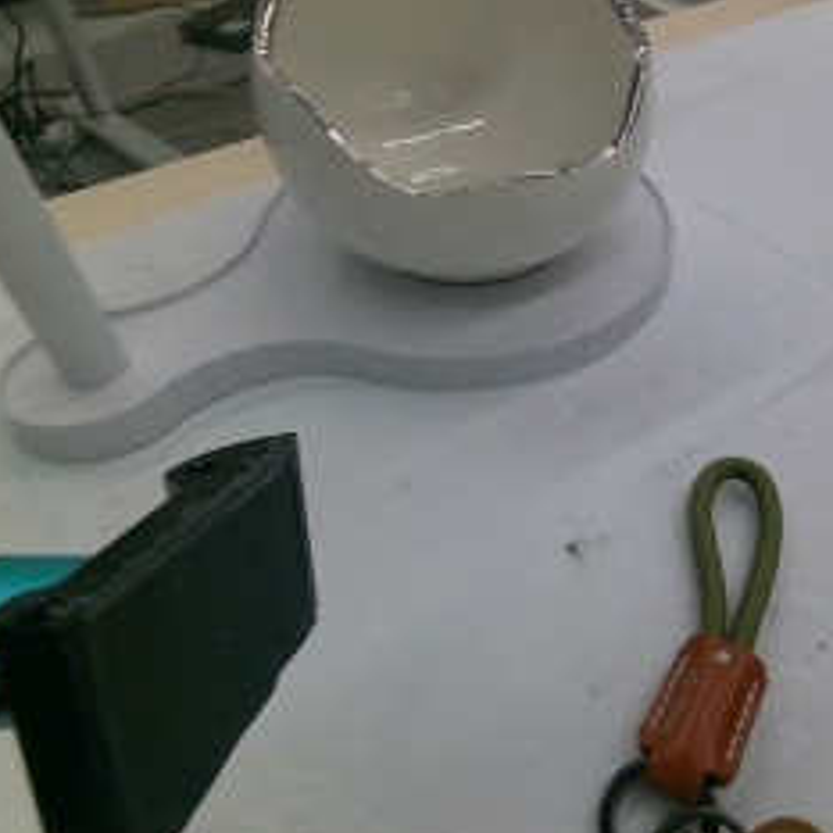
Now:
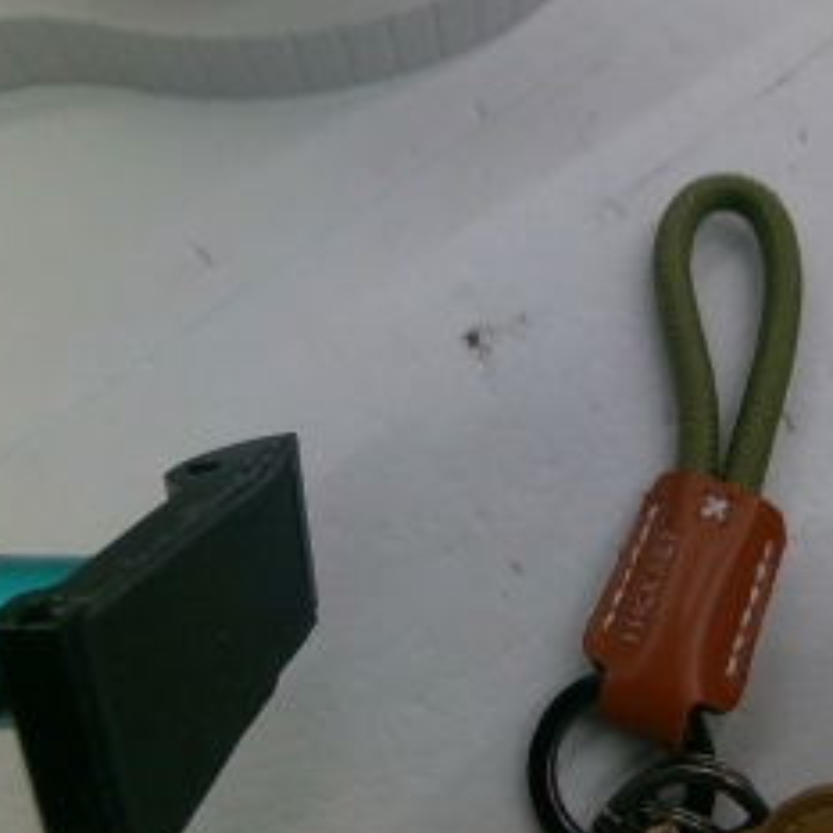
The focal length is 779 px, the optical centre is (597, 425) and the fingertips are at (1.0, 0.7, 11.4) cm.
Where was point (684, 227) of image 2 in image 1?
[709, 486]
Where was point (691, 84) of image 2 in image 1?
[717, 397]
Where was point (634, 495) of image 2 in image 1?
[671, 651]
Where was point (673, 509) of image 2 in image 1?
[696, 656]
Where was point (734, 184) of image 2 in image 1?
[741, 462]
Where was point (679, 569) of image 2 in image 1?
[700, 692]
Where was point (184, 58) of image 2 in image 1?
[404, 366]
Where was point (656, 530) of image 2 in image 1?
[685, 669]
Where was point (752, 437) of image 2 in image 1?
[748, 617]
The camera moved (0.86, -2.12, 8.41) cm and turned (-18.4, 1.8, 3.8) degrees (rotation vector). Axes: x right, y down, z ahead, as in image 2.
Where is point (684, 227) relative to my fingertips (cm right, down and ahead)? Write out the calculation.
Match in image 1: (709, 486)
Lens distortion: small
With the camera's turn undone = (709, 486) rotated by (18.4, -1.8, -3.8) degrees = (682, 225)
Disparity in x = 682 - 684 = -2 px, too small to triangulate
Estimated depth ≈ 15.2 cm
Right of the camera = (x - centre x) × depth / focal length = (684 - 597) × 15.2 / 779 = 1.7 cm
Down from the camera = (y - centre y) × depth / focal length = (227 - 425) × 15.2 / 779 = -3.9 cm
Offset = (right, down, depth) - fingertips = (1.7, -3.9, 15.2) - (1.0, 0.7, 11.4) = (0.7, -4.6, 3.8) cm
Between the fingers? no
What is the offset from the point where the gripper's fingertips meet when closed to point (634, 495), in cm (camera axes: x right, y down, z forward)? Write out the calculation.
Match in image 1: (671, 651)
Lens distortion: small
With the camera's turn undone = (671, 651) rotated by (18.4, -1.8, -3.8) degrees = (650, 390)
Disparity in y = 390 - 495 = -105 px
Pixels from centre = 390 - 425 = -35 px
Depth = (focal length × move down - pixels from centre × move ahead) / disparity = (779 × (-2.12) - (-35) × 8.41) / (-105) = (-1651.48 - (-294.35)) / (-105) = -1357.13 / (-105) = 12.9 cm
Right of the camera = (x - centre x) × depth / focal length = (634 - 597) × 12.9 / 779 = 0.6 cm
Down from the camera = (y - centre y) × depth / focal length = (495 - 425) × 12.9 / 779 = 1.2 cm
Offset = (right, down, depth) - fingertips = (0.6, 1.2, 12.9) - (1.0, 0.7, 11.4) = (-0.4, 0.5, 1.5) cm
Between the fingers? maybe
